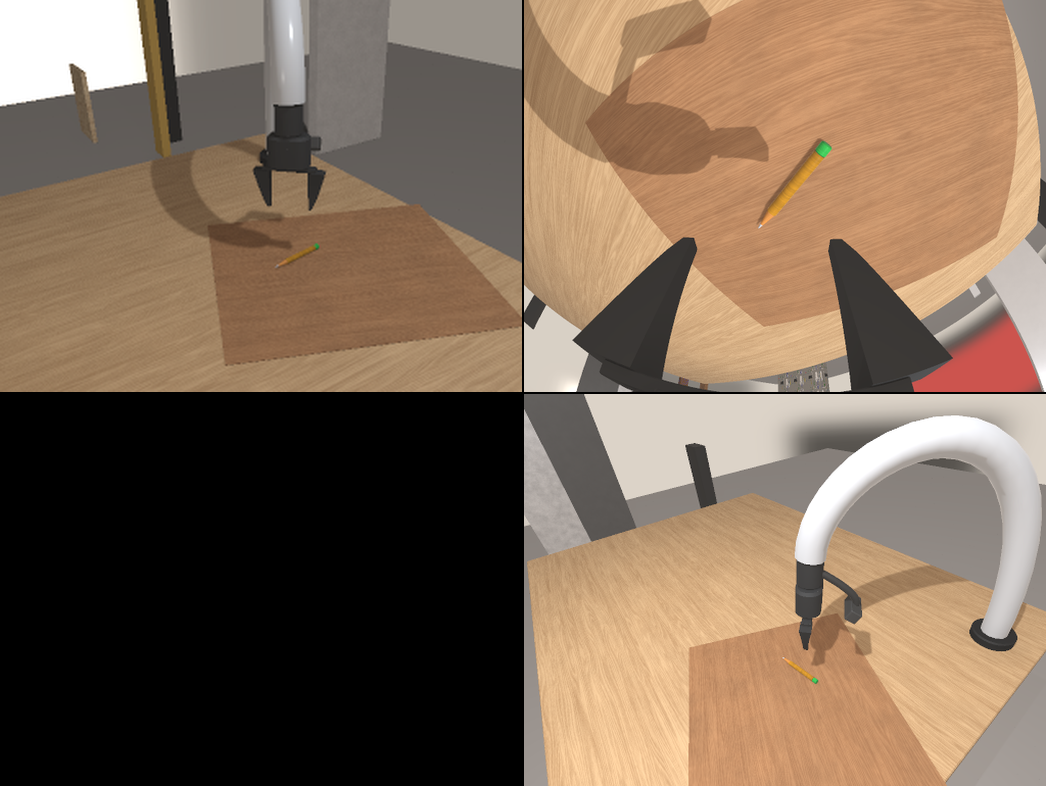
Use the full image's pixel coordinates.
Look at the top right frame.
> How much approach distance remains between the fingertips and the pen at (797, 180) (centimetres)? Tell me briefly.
Something like 8.1 cm.
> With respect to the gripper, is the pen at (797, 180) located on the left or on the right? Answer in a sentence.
The answer is right.
